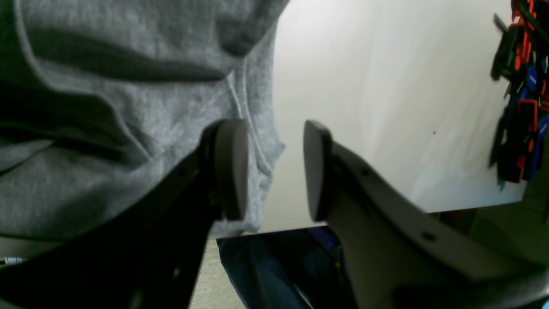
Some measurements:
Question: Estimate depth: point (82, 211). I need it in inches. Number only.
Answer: 6

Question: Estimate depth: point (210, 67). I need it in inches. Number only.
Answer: 6

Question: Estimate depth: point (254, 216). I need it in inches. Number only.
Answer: 8

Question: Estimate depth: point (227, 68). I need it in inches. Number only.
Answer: 7

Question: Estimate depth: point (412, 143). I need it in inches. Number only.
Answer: 13

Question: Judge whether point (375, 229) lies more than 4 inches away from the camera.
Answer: no

